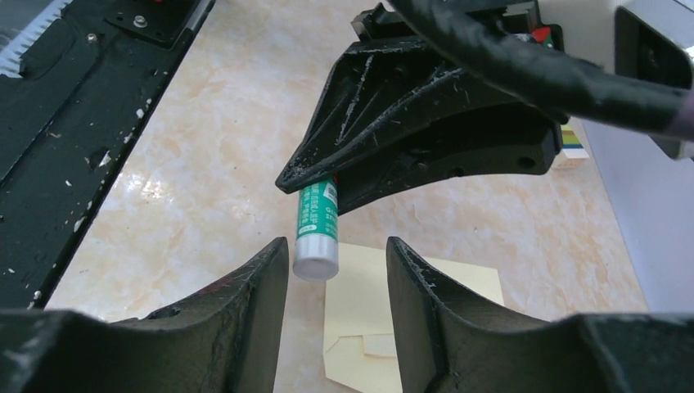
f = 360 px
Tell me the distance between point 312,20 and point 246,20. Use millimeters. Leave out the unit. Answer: 105
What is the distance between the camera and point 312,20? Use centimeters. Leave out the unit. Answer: 53.4
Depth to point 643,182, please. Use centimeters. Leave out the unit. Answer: 59.9
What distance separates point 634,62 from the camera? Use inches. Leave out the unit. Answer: 4.6
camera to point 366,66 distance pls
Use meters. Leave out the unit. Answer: 0.172
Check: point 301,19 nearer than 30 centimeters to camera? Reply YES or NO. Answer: NO.
